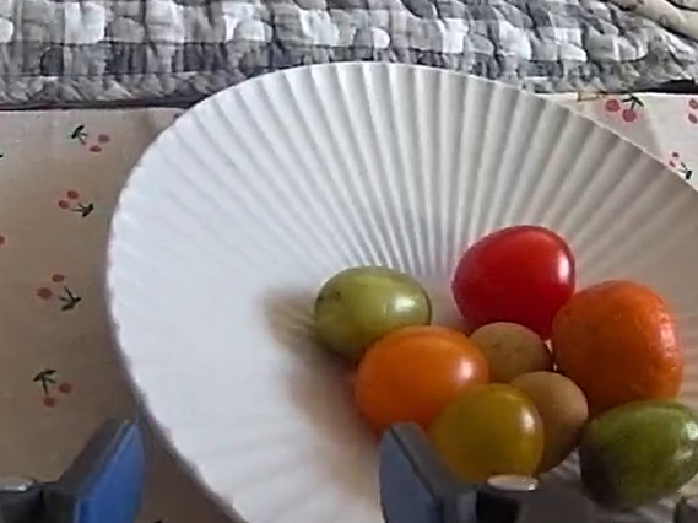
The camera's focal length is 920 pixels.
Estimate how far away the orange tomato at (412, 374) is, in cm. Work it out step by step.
Physical size ~ 3.4 cm
Edges: (358, 414), (466, 337)
Size in the image = sqrt((466 - 358)**2 + (414 - 337)**2) = 133 px
Depth = focal length * physical size / size in the image = 920 * 3.4 / 133 = 23.5 cm
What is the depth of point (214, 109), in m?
0.283
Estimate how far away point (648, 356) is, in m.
0.228
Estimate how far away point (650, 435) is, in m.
0.209
